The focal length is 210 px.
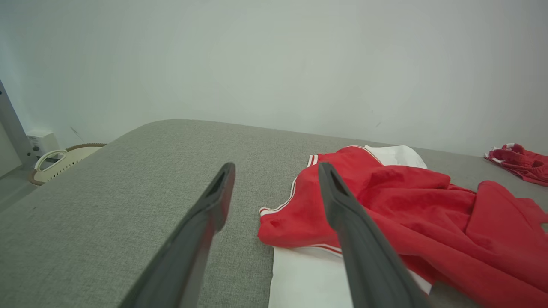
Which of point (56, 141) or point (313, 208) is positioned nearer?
point (313, 208)

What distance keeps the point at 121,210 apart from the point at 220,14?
0.504 metres

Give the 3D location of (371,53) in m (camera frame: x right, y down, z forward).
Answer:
(0.257, -0.248, 0.534)

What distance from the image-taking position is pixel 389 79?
55.9 cm

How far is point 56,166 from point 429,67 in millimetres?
1098

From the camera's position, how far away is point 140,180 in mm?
272

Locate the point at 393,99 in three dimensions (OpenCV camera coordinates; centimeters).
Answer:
(33.9, -13.7, 58.1)

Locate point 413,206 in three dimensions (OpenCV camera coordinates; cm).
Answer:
(17.0, 7.0, 24.7)

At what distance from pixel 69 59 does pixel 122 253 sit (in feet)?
2.342

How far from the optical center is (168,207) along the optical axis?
23.4cm

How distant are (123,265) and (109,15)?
0.656 meters

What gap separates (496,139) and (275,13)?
0.756 meters

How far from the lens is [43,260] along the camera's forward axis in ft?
0.569

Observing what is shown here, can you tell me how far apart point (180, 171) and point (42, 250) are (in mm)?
153

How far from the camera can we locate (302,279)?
17.7 cm

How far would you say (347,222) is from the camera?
0.074 m

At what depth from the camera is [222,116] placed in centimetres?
63.3

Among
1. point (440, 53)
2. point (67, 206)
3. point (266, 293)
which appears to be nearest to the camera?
point (266, 293)

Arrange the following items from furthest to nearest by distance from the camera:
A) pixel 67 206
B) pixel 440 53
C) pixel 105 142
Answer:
pixel 105 142
pixel 440 53
pixel 67 206

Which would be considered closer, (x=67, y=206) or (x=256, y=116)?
(x=67, y=206)

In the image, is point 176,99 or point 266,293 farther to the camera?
point 176,99

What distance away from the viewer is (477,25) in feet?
1.604

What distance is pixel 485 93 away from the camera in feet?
1.818
